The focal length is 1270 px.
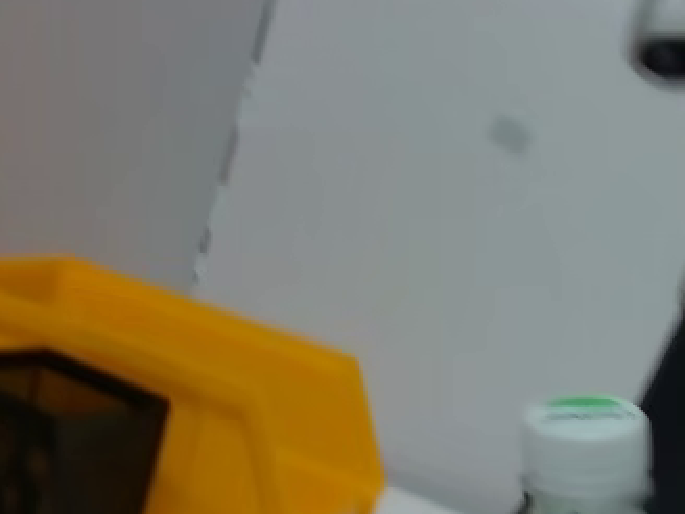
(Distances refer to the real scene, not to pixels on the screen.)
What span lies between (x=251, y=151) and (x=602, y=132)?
9.94 inches

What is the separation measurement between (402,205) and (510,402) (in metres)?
0.16

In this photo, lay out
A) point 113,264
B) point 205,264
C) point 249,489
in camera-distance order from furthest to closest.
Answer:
point 205,264 > point 113,264 > point 249,489

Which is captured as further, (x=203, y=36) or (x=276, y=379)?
(x=203, y=36)

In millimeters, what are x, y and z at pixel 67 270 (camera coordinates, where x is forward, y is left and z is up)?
(703, 150, -7)

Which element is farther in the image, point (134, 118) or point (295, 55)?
point (295, 55)

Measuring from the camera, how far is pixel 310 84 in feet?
3.00

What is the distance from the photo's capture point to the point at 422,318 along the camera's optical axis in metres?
0.90

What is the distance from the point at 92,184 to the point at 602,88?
0.34 meters

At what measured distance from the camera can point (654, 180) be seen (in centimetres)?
85.5

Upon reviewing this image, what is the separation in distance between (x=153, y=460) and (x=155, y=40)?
0.36m

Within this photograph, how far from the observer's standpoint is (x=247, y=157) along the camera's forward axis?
930mm

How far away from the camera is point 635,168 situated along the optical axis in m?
0.86

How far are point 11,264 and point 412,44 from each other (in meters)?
0.35

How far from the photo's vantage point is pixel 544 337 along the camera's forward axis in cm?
88.1

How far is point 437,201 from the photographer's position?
89.5cm

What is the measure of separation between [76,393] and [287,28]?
44.3 cm

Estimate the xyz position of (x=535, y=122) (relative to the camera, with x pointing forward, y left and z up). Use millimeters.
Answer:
(873, -133, 93)

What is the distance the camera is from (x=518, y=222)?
0.88 metres

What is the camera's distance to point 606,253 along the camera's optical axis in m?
0.87

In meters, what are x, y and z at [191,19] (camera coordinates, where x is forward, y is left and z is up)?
(0.833, 0.098, 0.154)

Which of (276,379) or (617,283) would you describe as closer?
(276,379)

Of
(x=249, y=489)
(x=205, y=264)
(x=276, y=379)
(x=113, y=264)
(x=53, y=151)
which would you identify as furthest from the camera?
(x=205, y=264)
